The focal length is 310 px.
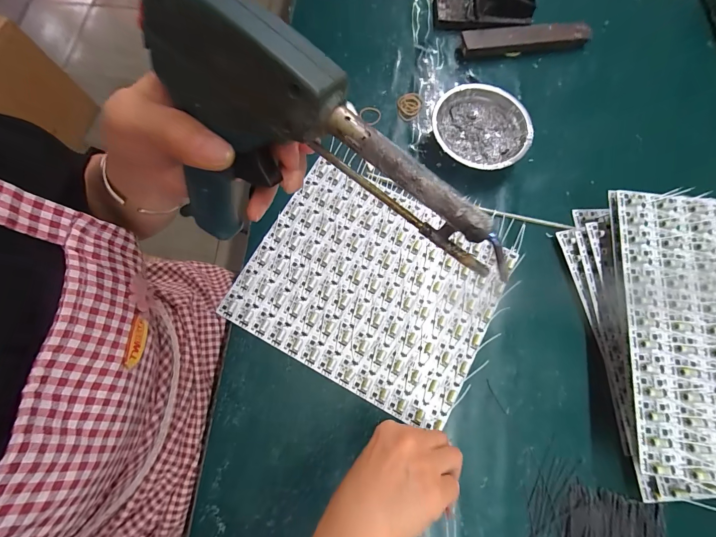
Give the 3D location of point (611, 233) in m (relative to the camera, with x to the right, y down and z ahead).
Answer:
(0.293, -0.040, 0.363)

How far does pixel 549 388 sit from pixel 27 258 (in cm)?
48.6

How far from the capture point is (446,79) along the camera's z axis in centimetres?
47.4

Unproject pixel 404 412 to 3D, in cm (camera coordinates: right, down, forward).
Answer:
(5.1, 15.8, 34.7)

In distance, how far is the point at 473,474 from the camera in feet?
1.109

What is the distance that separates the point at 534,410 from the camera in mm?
357

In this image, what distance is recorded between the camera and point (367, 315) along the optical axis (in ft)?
1.227

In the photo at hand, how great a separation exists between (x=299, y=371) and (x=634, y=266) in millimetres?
385

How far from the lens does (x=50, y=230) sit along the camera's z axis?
22.6 cm

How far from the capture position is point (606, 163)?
498 mm

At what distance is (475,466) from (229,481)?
0.260m

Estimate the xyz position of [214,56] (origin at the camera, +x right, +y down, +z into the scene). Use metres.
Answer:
(-0.059, -0.086, 0.128)

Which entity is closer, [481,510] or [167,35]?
[167,35]

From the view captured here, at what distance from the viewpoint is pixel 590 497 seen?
33.0 centimetres

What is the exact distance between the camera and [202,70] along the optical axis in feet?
0.445

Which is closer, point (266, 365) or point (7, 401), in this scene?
point (7, 401)

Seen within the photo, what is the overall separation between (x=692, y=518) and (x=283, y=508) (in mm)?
592

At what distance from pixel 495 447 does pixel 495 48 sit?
1.810ft

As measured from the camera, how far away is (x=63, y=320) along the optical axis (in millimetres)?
208

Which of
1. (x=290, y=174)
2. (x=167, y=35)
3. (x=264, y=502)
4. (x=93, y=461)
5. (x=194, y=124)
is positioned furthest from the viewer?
(x=264, y=502)

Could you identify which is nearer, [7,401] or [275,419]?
[7,401]

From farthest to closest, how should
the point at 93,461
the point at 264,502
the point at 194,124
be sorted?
the point at 264,502 → the point at 93,461 → the point at 194,124

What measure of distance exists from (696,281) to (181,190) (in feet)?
1.634
